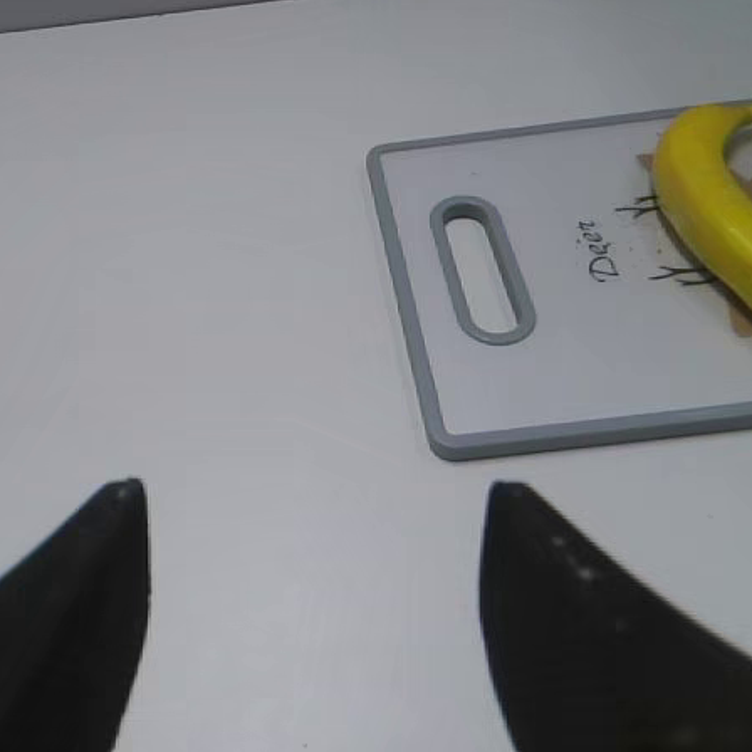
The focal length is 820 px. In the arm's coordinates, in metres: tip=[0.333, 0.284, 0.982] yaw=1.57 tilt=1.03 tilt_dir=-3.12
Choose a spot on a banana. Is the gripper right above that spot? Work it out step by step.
Banana: at (709, 210)
Spot straight below the gripper: below the picture
Gap right in the picture ~ 0.200 m
Gap up in the picture ~ 0.262 m
Picture right, in the arm's axes = (cos(yaw), sin(yaw)) = (cos(1.57), sin(1.57)) = (0.001, 1.000)
Picture up, in the arm's axes = (-sin(yaw), cos(yaw)) = (-1.000, 0.001)
Move = gap right * picture right + gap up * picture up = 0.200 * (0.001, 1.000) + 0.262 * (-1.000, 0.001) = (-0.262, 0.200) m
Target = tip + move = (0.333, 0.284) + (-0.262, 0.200) = (0.071, 0.484) m
Length of the move = sqrt((-0.262)**2 + 0.200**2) = 0.330 m
Lined up (within 0.02 m)? 0.330 >= 0.02, so no
